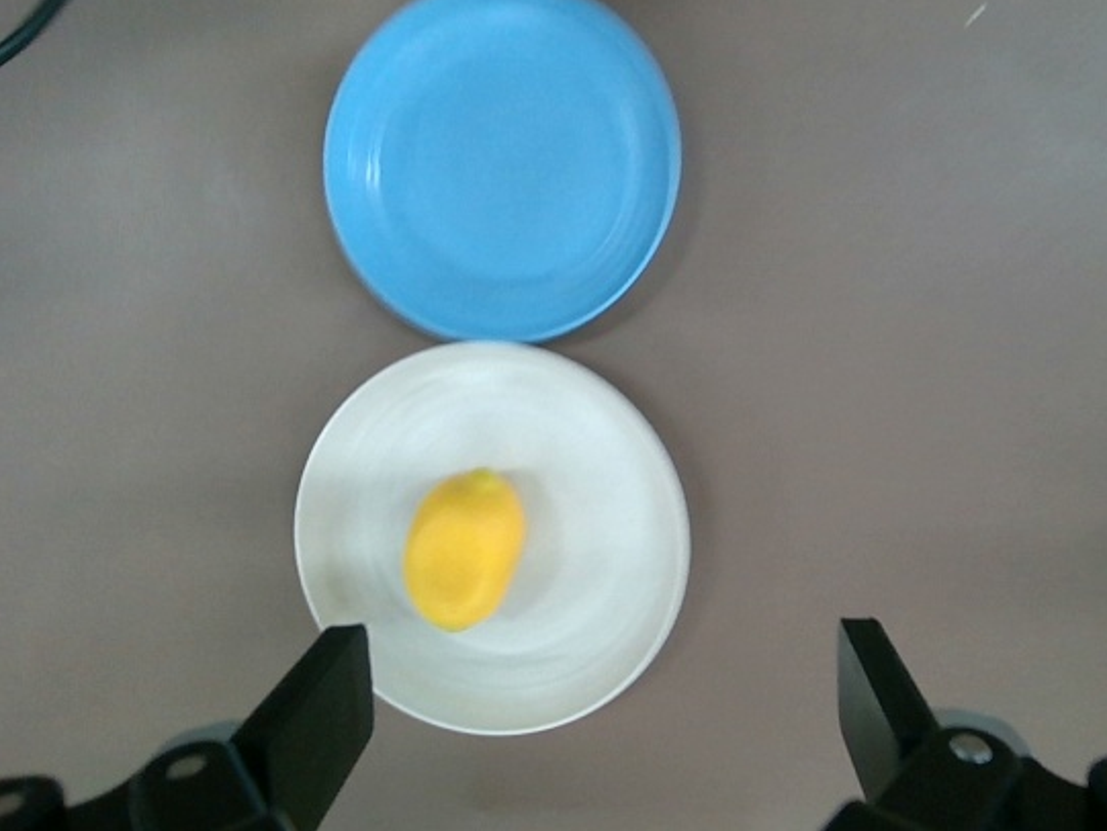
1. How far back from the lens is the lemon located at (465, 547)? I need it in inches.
The lemon located at (465, 547) sits about 16.1 inches away.
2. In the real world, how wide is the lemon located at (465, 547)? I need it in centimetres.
Close to 6.0 centimetres.
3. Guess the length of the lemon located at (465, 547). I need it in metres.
I'd guess 0.085 metres.
